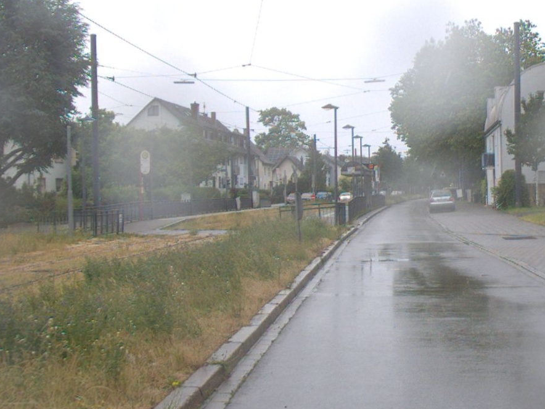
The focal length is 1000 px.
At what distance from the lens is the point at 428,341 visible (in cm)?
1011

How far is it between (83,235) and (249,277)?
2066 cm

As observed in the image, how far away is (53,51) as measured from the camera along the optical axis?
5497cm

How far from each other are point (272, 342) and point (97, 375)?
3.26 meters

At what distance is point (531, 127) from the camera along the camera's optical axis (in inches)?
2240

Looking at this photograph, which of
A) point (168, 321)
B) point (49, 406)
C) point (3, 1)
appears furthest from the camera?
point (3, 1)

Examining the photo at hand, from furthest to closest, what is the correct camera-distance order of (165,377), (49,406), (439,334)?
(439,334)
(165,377)
(49,406)

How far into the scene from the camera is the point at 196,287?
12162mm

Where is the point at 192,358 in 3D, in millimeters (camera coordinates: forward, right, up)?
(8340, -640, -1197)

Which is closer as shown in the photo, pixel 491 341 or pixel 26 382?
pixel 26 382

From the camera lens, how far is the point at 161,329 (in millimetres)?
9599

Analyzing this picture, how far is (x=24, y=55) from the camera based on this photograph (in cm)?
5240

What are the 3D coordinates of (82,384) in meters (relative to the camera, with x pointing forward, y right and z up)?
(7.33, -1.32, -1.21)

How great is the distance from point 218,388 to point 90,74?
5162 centimetres

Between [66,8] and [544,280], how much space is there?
136 feet

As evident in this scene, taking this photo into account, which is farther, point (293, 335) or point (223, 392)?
point (293, 335)

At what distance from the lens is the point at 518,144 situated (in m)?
57.3

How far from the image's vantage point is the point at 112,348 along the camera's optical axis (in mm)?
8731

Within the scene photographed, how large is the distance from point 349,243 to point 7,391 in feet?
73.4

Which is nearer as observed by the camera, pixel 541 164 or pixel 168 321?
pixel 168 321

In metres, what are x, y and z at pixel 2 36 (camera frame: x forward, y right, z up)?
(53.09, -13.64, 8.18)

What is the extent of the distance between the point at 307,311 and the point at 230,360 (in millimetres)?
4541

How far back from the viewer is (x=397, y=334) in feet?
34.9
